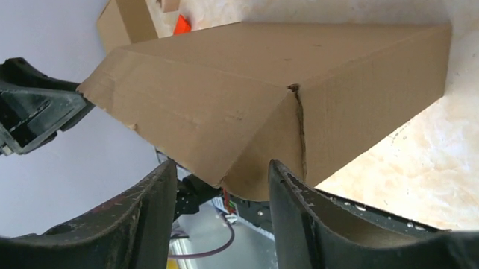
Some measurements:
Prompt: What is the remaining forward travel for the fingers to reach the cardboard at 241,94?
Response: 4 cm

